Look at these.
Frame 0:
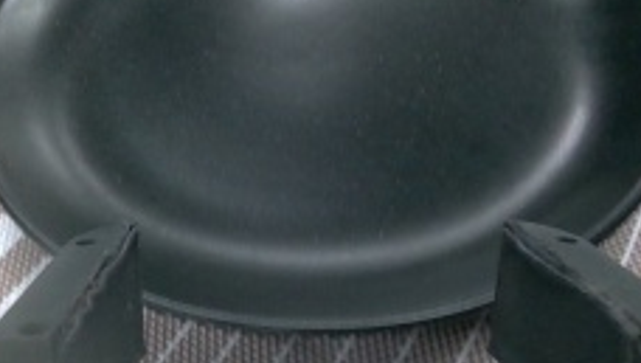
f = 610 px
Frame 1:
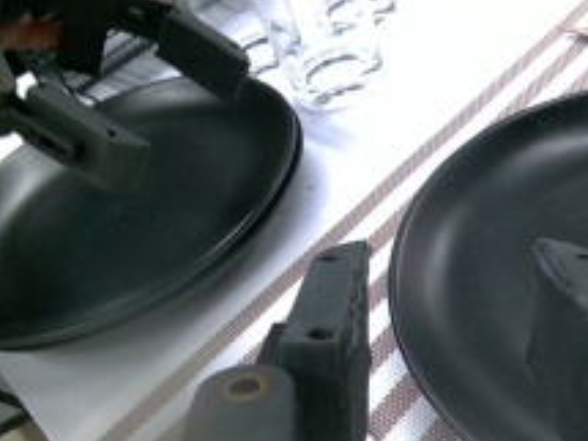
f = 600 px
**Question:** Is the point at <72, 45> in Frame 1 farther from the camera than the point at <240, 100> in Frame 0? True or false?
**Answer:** true

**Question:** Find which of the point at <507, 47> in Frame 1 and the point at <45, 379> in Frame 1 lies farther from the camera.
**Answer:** point at <507, 47> in Frame 1

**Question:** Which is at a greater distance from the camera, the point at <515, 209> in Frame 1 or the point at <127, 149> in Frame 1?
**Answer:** point at <515, 209> in Frame 1

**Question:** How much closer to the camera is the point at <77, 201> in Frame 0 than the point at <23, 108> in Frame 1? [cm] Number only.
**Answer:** 5.0

